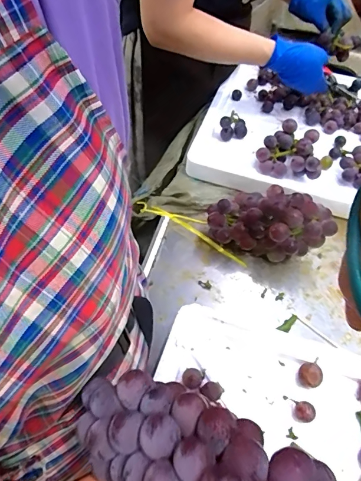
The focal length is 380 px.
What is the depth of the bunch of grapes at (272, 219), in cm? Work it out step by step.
Edges: (210, 237), (330, 210)
Physical span ~ 19.3 cm
Span in pixels = sqrt((330 - 210)**2 + (237 - 210)**2) = 123 px
Distance = focal length * physical span / span in pixels = 380 * 19.3 / 123 = 59.6 cm
